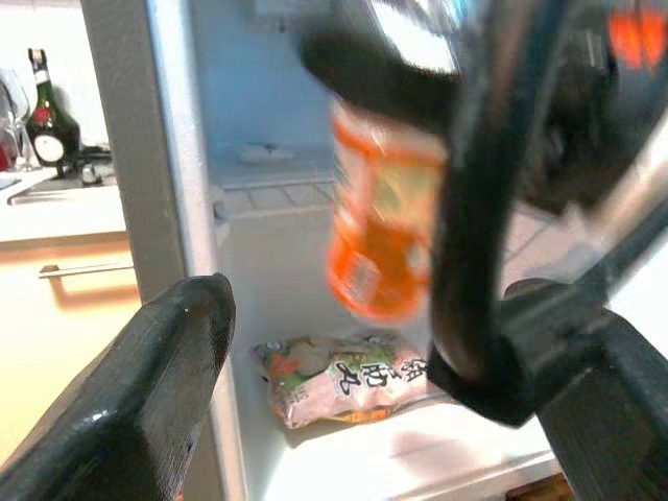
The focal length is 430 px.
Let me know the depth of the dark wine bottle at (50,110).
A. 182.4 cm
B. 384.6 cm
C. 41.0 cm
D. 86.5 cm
D
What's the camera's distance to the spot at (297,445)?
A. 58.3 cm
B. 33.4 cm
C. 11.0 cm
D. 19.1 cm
B
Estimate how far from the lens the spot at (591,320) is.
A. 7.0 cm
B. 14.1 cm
A
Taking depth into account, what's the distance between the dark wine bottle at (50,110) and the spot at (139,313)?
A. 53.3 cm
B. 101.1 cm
B
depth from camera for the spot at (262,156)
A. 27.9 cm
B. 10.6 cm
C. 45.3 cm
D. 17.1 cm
C
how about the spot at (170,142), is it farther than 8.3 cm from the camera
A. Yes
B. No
A
